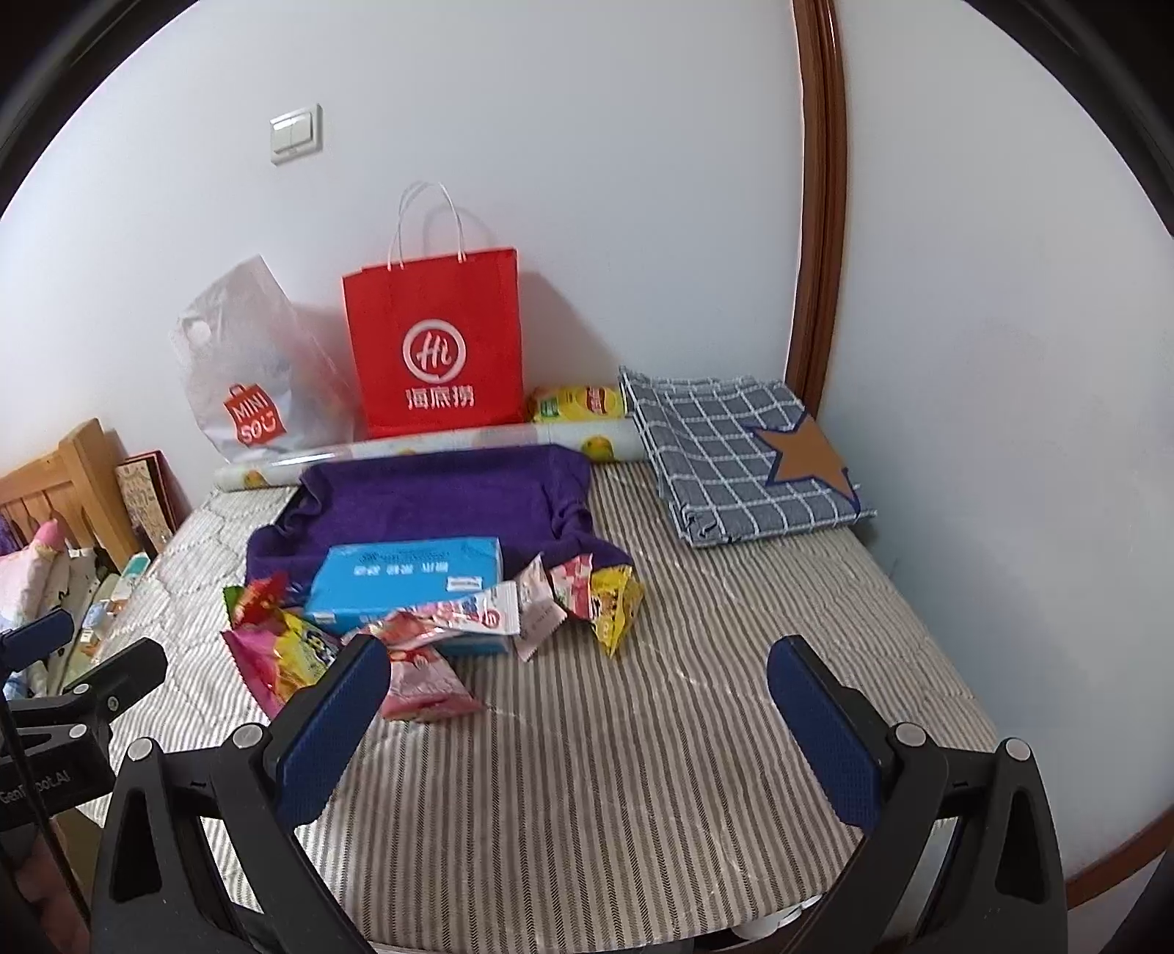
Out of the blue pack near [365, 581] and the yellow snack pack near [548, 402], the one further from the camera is the yellow snack pack.
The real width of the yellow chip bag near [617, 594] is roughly 1.4 inches.
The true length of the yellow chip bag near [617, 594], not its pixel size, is 2.5 inches.
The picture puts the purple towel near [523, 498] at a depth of 20.2 inches.
